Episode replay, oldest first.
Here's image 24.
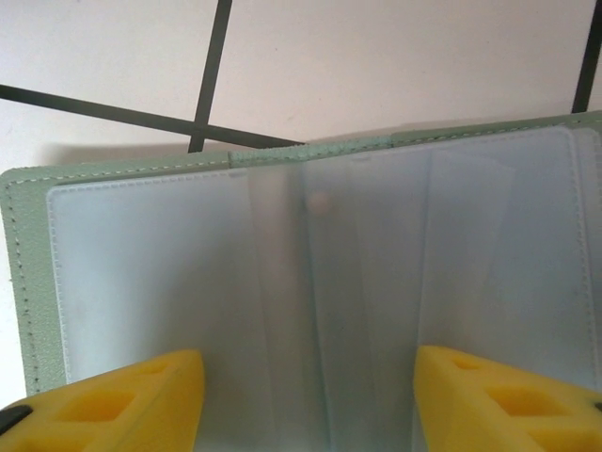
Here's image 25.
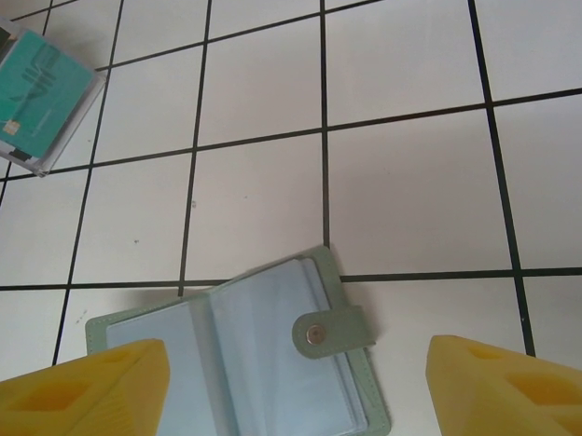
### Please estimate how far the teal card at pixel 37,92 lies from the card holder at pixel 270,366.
11.4 inches.

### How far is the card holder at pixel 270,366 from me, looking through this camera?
8.2 inches.

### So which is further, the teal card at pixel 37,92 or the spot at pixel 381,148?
The teal card at pixel 37,92.

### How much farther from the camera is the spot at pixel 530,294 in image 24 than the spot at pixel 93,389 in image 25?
1.3 inches.

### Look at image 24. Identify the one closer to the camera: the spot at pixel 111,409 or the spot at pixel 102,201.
The spot at pixel 111,409.

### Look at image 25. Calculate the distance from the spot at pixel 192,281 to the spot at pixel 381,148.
5.9 inches.

